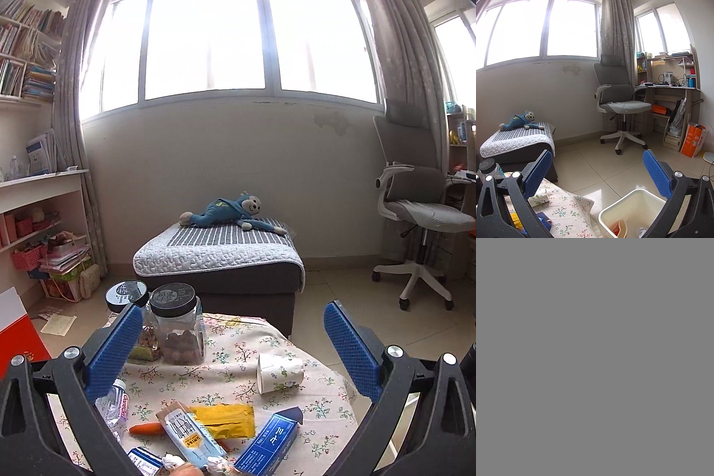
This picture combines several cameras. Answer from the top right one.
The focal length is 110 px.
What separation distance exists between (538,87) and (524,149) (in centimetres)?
78.1

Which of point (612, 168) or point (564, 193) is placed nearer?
point (564, 193)

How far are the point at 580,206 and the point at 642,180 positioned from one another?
0.550 m

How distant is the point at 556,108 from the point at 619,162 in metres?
0.895

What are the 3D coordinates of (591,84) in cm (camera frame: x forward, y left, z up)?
(140.0, 4.4, 43.2)

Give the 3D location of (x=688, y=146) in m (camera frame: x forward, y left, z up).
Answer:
(0.853, -0.962, -0.288)

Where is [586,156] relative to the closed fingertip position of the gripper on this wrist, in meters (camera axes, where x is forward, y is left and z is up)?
(0.985, 0.089, -0.347)

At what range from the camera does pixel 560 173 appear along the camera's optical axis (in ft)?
2.788

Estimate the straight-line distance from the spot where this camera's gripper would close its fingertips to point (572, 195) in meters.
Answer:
0.387

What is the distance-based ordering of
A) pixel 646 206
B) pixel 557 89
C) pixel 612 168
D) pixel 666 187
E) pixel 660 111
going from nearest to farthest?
1. pixel 666 187
2. pixel 646 206
3. pixel 612 168
4. pixel 557 89
5. pixel 660 111

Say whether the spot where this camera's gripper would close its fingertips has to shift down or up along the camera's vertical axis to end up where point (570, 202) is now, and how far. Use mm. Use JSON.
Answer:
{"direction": "down", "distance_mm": 272}

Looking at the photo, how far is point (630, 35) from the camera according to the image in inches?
49.29

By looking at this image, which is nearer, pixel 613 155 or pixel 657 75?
pixel 613 155

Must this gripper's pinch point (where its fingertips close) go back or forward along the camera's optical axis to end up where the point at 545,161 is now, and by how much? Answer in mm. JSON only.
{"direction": "back", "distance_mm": 35}

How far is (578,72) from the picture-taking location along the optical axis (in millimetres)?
1291

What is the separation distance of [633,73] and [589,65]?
613 millimetres

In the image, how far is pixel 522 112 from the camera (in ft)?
3.491

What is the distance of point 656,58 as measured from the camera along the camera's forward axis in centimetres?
129.2

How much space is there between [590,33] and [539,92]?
1.081 m

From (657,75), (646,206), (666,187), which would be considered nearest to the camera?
(666,187)

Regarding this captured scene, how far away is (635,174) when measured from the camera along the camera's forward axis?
789 millimetres

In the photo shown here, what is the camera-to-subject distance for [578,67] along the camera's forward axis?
1.280m

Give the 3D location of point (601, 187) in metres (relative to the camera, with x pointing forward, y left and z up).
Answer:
(0.699, -0.041, -0.484)

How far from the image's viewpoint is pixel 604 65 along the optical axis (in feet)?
4.351

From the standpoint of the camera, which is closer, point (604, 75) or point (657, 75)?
point (604, 75)

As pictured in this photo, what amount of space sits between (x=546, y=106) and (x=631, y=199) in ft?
3.886

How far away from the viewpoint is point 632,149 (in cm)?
118.6
